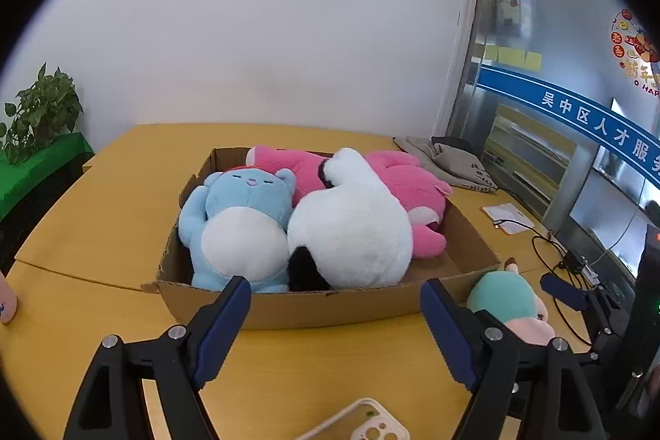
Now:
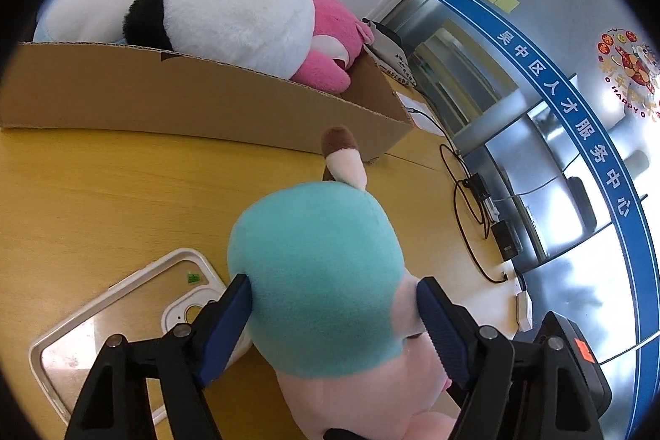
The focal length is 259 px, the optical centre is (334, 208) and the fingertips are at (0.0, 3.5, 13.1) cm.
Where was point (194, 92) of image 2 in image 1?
[349, 304]
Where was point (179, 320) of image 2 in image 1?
[362, 437]
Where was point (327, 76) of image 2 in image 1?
[427, 246]
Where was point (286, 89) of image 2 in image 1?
[407, 287]
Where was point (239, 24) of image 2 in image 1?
[368, 262]
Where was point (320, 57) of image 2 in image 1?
[417, 230]
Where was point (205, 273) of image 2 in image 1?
[378, 409]
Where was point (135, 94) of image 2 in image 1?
[309, 312]
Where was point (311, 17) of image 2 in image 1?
[407, 225]
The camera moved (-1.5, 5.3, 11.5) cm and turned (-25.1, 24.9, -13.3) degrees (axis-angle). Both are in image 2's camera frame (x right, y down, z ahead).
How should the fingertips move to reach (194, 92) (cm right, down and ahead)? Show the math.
Match in image 1: (349, 304)
Lens distortion: too large to triangulate
Depth by eye ≈ 14.5 cm
Right of the camera ≈ -9.6 cm
Down from the camera ≈ -7.9 cm
Offset = (right, down, depth) - fingertips = (-9.6, -7.9, 14.5) - (0.0, 3.5, 13.1) = (-9.6, -11.4, 1.4) cm
Between the fingers? no
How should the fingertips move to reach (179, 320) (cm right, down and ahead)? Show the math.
Match in image 1: (362, 437)
Lens distortion: too large to triangulate
Depth by eye ≈ 12.6 cm
Right of the camera ≈ -9.4 cm
Down from the camera ≈ 6.8 cm
Offset = (right, down, depth) - fingertips = (-9.4, 6.8, 12.6) - (0.0, 3.5, 13.1) = (-9.4, 3.3, -0.5) cm
Between the fingers? no
